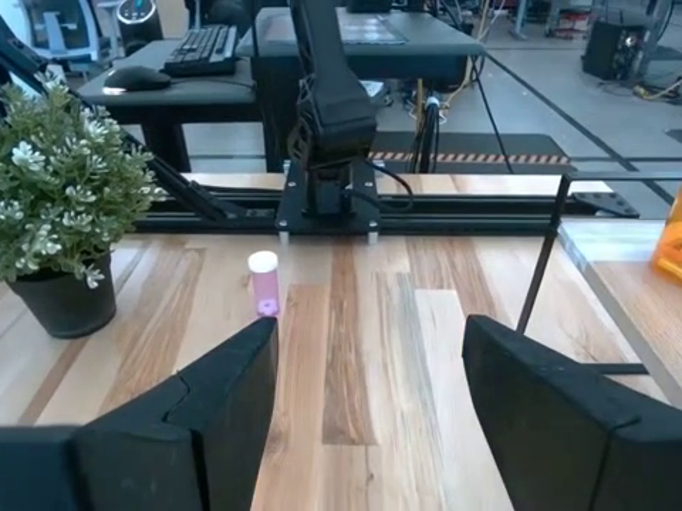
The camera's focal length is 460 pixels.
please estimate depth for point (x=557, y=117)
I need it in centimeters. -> It's roughly 349.3cm from the lens.
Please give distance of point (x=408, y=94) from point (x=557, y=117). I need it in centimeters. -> Roughly 113.6cm in a straight line.
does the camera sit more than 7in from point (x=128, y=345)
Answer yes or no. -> yes
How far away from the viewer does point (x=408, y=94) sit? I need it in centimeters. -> Looks like 356.0cm.
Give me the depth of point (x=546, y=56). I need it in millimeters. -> The camera is 5081mm from point (x=546, y=56).
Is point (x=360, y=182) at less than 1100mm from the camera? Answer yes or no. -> yes
